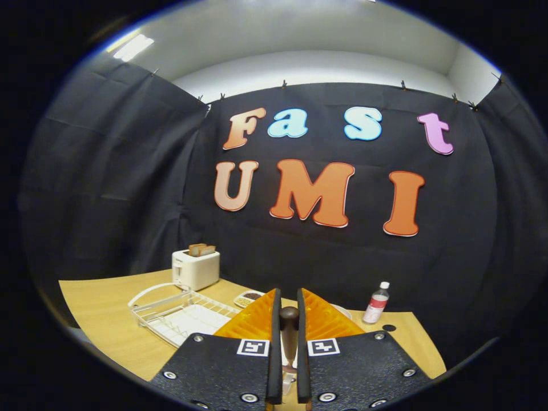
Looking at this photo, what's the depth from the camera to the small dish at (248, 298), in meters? 0.614 m.
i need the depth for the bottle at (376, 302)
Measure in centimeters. 44.5 cm.
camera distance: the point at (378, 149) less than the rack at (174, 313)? Nope.
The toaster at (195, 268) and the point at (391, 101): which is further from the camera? The point at (391, 101).
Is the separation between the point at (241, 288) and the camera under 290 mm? Nope.
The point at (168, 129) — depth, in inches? 37.7 in.
